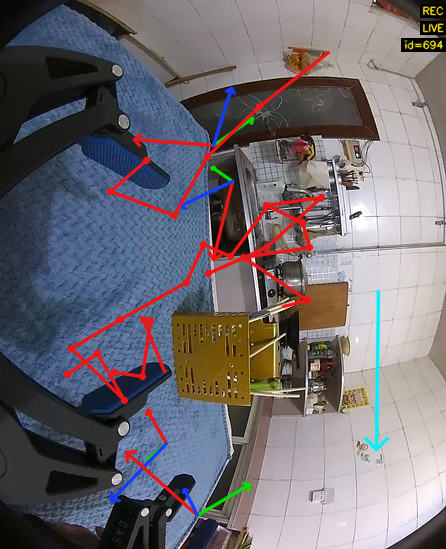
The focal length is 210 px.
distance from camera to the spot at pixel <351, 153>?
approximately 123cm
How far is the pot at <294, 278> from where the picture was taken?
approximately 131cm
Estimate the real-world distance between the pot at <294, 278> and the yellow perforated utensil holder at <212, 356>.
approximately 110cm
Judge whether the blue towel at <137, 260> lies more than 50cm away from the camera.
no
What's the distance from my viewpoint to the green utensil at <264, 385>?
approximately 34cm
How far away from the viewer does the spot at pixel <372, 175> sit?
approximately 127cm
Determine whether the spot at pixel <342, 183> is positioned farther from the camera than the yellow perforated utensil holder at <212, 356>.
yes
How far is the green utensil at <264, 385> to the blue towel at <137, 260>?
approximately 30cm
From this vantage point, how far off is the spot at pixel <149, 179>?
approximately 10cm
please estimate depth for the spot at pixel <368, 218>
approximately 139cm
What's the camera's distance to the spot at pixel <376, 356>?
approximately 171cm
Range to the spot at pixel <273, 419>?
approximately 154cm
